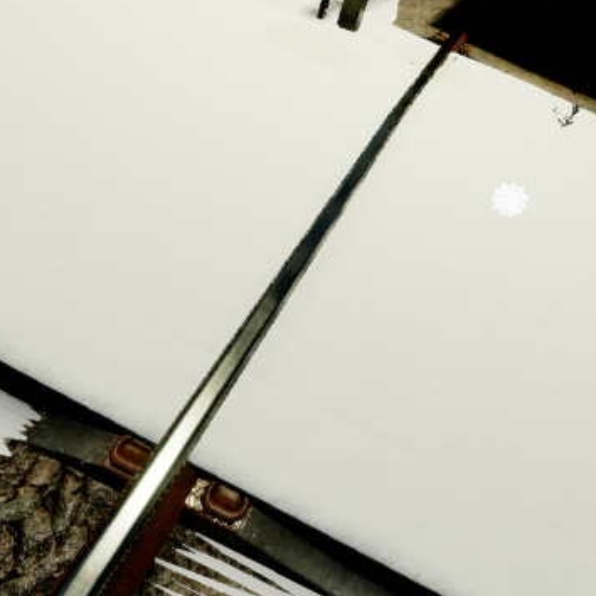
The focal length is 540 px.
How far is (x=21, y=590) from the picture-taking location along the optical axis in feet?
4.41

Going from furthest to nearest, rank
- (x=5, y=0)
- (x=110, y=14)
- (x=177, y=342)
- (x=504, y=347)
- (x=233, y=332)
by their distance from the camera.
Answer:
(x=110, y=14) > (x=5, y=0) > (x=504, y=347) > (x=233, y=332) > (x=177, y=342)

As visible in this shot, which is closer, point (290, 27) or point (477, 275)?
point (477, 275)

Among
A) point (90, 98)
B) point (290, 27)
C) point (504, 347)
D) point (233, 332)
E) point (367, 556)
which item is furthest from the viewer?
point (290, 27)

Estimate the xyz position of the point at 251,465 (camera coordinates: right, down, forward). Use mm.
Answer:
(-133, 490, 1542)

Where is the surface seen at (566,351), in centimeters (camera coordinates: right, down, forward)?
(121, 24, 240)

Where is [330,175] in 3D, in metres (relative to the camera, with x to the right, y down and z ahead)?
(0.18, -0.66, 2.99)

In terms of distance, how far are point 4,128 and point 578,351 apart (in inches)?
109

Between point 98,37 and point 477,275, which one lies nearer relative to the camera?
point 477,275

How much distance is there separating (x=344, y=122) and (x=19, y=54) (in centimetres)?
190

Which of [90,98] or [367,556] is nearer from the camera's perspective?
[367,556]

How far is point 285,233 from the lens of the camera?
248 cm

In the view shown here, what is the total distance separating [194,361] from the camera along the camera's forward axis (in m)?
1.77

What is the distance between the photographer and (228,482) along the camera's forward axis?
1.55 meters

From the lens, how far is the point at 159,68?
339 cm

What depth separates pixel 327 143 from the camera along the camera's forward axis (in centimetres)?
326

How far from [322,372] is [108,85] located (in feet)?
7.03

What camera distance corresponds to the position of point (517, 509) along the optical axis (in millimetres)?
1715

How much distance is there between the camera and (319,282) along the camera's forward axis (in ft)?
7.50

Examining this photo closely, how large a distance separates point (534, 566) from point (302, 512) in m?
0.71

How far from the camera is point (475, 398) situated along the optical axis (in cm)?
204

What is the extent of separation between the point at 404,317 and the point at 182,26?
2.95 m

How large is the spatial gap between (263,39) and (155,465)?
12.3 ft
